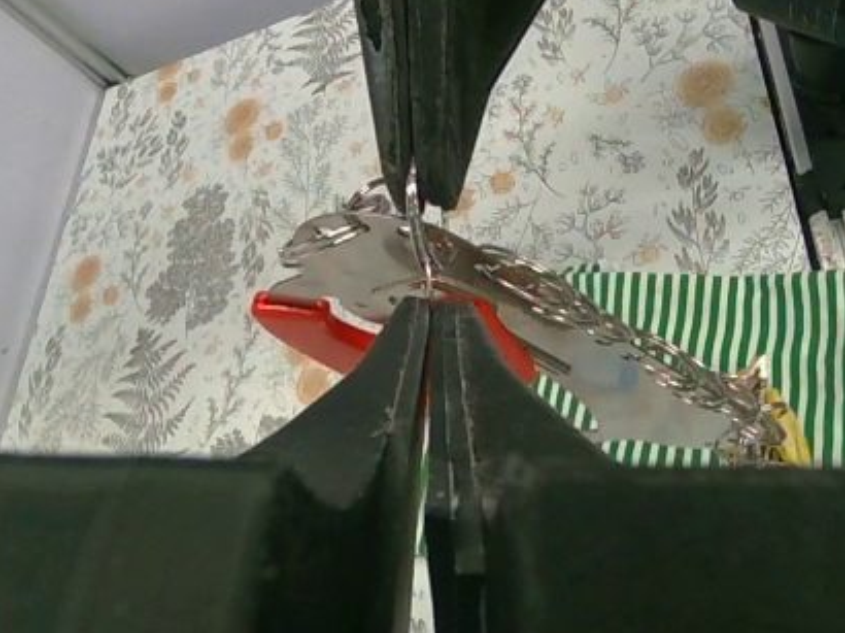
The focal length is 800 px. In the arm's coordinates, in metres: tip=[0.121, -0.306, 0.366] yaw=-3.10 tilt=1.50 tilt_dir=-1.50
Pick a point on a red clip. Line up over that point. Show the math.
Red clip: pixel (306, 324)
Where the gripper would land: (732, 610)
Error right in the picture ≈ -0.039 m
Error up in the picture ≈ 0.016 m
Picture right, in the arm's axes = (cos(yaw), sin(yaw)) = (cos(-3.10), sin(-3.10)) = (-0.999, -0.042)
Picture up, in the arm's axes = (-sin(yaw), cos(yaw)) = (0.042, -0.999)
Move = error right × picture right + error up × picture up = -0.039 × (-0.999, -0.042) + 0.016 × (0.042, -0.999) = (0.040, -0.014) m
Goal = tip + move = (0.121, -0.306) + (0.040, -0.014) = (0.161, -0.320) m
Distance to move = √(0.040² + (-0.014)²) = 0.042 m
Lined up to begin with (within 0.02 m)? 0.042 ≥ 0.02, so no
